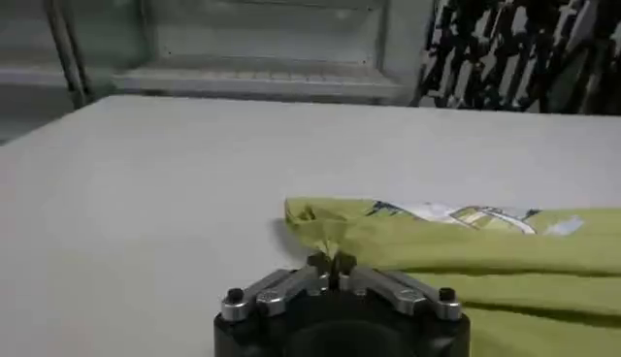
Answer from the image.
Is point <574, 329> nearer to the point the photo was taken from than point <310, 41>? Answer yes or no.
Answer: Yes
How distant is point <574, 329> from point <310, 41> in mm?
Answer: 1291
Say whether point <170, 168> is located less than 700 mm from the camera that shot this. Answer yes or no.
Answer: Yes
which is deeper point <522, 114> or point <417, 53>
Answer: point <417, 53>
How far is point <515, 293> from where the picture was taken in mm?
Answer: 204
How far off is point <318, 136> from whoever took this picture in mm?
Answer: 447
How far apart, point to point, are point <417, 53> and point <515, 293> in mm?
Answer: 858
